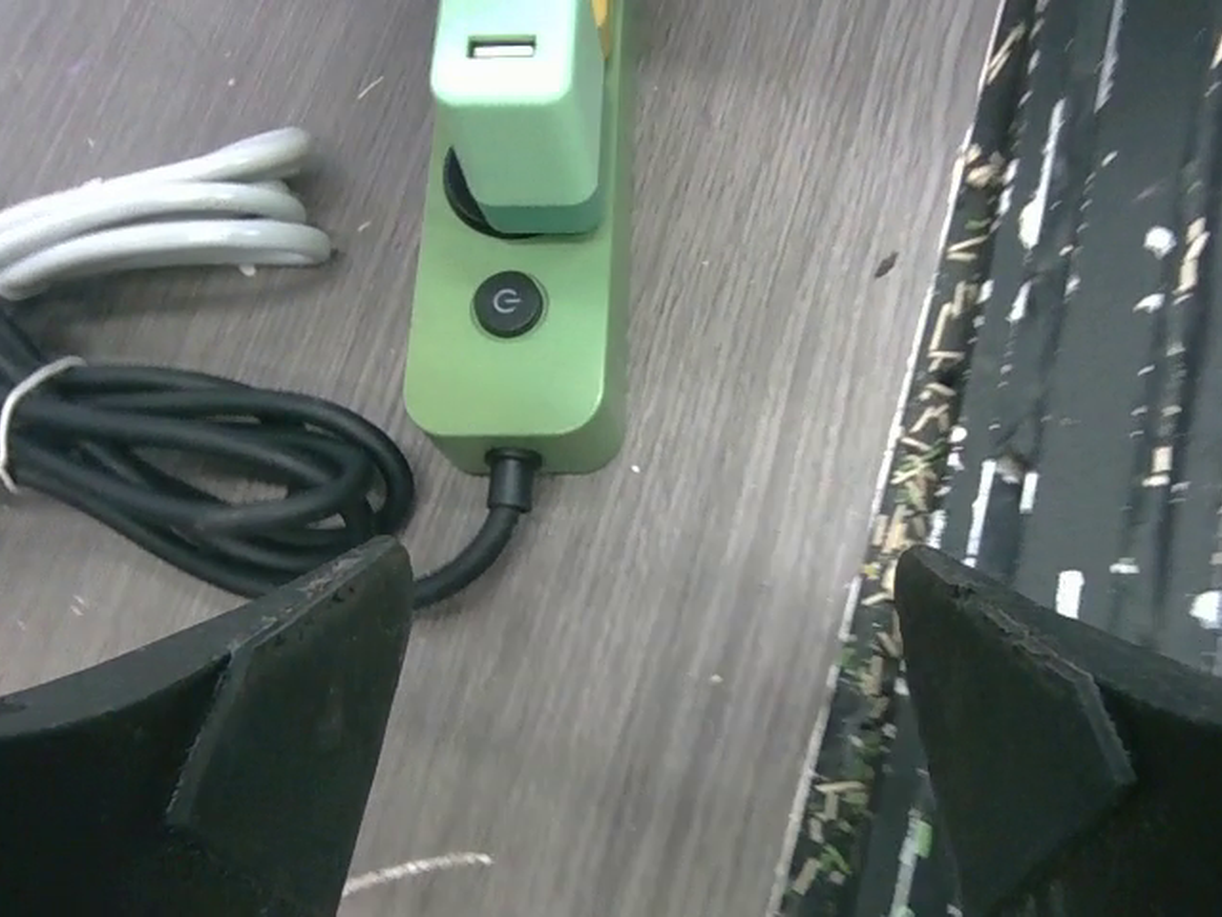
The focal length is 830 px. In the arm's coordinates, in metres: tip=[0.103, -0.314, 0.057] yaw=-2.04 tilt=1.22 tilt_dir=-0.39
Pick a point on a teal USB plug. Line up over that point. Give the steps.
Teal USB plug: pixel (516, 65)
Spot straight below the gripper: (694, 603)
Error right in the image ≈ -0.017 m
Error up in the image ≈ 0.082 m
Image right, in the arm's axes = (cos(yaw), sin(yaw)) = (cos(-2.04), sin(-2.04)) = (-0.452, -0.892)
Image up, in the arm's axes = (-sin(yaw), cos(yaw)) = (0.892, -0.452)
Move = error right * image right + error up * image up = -0.017 * (-0.452, -0.892) + 0.082 * (0.892, -0.452) = (0.081, -0.022) m
Target = tip + move = (0.103, -0.314) + (0.081, -0.022) = (0.184, -0.336) m
Length of the move = sqrt(0.081^2 + (-0.022)^2) = 0.084 m
Lined up before the move (within 0.02 m)? 0.084 >= 0.02, so no
